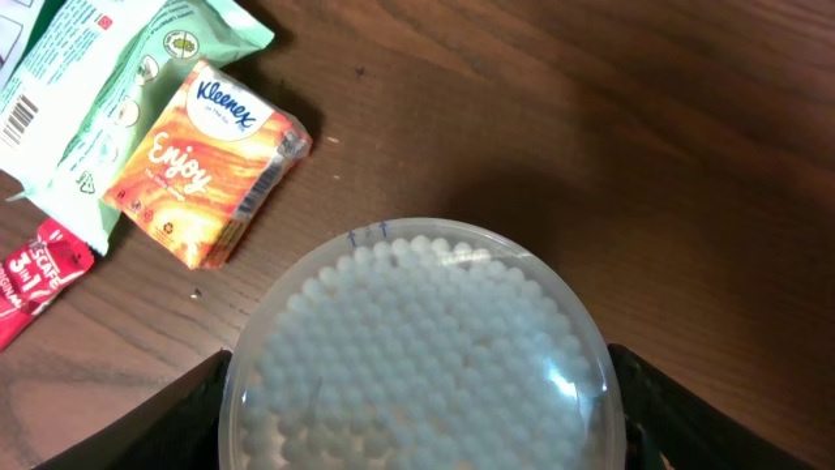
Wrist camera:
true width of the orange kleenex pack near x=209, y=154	7.2cm
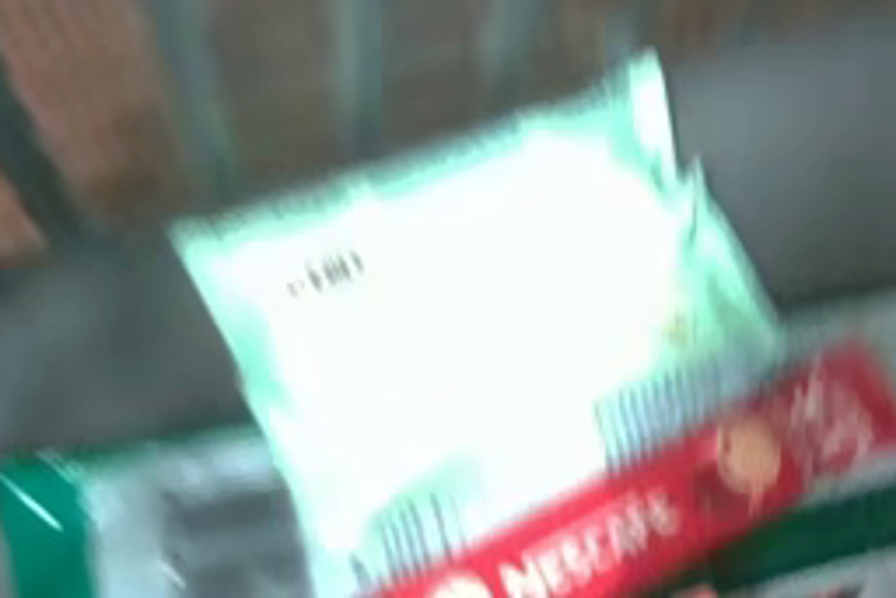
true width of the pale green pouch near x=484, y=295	9.3cm
